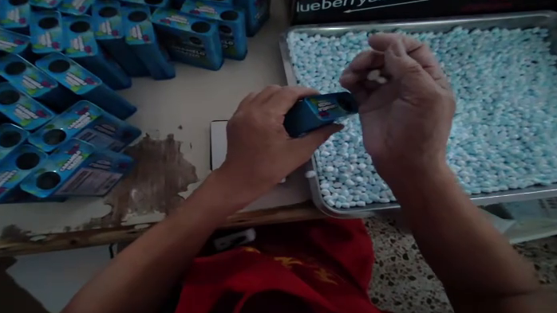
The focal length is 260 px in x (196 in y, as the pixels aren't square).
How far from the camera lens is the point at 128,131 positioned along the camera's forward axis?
1.132 feet

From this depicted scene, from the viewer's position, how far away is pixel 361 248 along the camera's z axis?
1.473 ft

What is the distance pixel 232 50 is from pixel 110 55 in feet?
0.551

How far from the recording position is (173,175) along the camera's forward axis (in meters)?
0.362

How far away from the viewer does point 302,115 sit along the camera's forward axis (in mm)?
232

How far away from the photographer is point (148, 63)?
1.123 feet

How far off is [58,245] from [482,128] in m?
0.629

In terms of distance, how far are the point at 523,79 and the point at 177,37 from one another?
1.842ft

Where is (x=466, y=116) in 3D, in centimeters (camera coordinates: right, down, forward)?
(28.7, -8.2, 39.3)

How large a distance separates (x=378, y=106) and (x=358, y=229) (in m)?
0.331

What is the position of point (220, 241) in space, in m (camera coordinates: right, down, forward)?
(-0.097, 0.185, 0.428)

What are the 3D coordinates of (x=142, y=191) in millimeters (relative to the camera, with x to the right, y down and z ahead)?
(-188, 63, 353)

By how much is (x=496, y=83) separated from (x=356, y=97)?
0.329 meters

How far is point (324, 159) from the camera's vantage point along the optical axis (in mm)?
355

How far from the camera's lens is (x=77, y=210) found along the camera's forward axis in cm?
34.0

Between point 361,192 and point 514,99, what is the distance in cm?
33.1

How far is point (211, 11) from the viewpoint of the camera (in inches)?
12.87

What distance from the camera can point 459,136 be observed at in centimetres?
38.3
